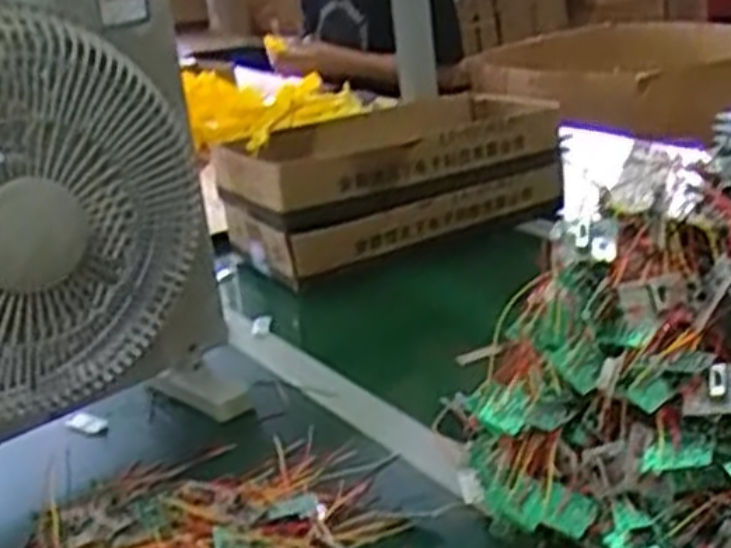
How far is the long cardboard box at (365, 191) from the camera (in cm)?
137.5
